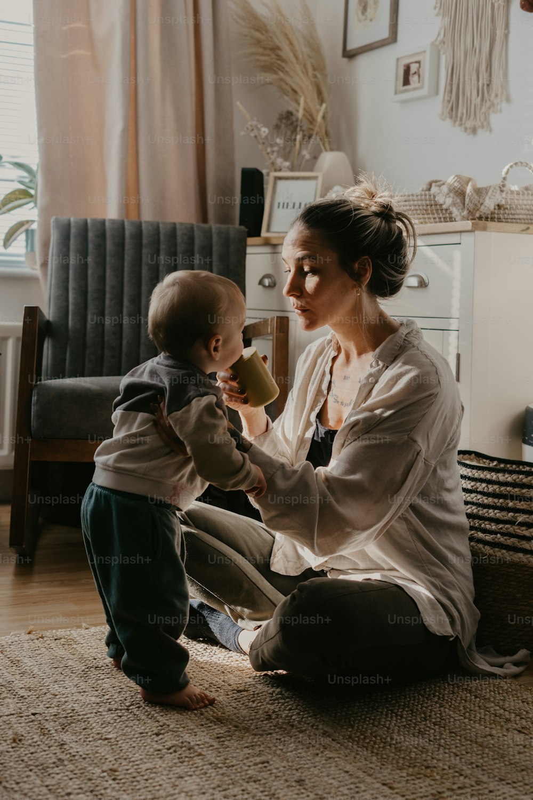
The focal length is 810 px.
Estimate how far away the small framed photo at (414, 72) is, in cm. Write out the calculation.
Opposite edges: (421, 48), (421, 98)
Real span ≈ 17.0 cm
Apparent span = 98 − 48 = 50 px
Distance from the camera = focal length × real span ÷ apparent span = 810 × 17.0 ÷ 50 = 275.4 cm
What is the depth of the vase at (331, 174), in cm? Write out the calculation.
Opposite edges: (331, 151), (340, 188)
Real span ≈ 14.1 cm
Apparent span = √((340 − 331)² + (188 − 151)²) = 38 px
Distance from the camera = focal length × real span ÷ apparent span = 810 × 14.1 ÷ 38 = 300.6 cm
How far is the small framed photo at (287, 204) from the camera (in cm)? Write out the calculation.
Opposite edges: (284, 172), (284, 237)
Real span ≈ 23.8 cm
Apparent span = 237 − 172 = 65 px
Distance from the camera = focal length × real span ÷ apparent span = 810 × 23.8 ÷ 65 = 296.6 cm
